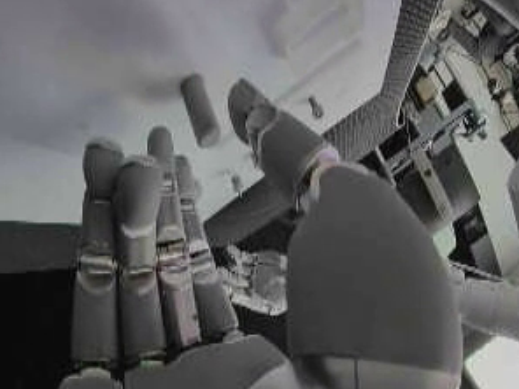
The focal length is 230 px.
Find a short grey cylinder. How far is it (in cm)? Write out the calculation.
Pixel: (202, 116)
Edges: (189, 77), (212, 145)
Span in the image = √((212 - 189)² + (145 - 77)²) = 72 px
Physical span ≈ 4.2 cm
Depth = focal length · physical span / span in the image = 230 · 4.2 / 72 = 13.4 cm
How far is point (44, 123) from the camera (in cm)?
10.7
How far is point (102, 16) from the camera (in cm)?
8.5
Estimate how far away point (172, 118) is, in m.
0.170
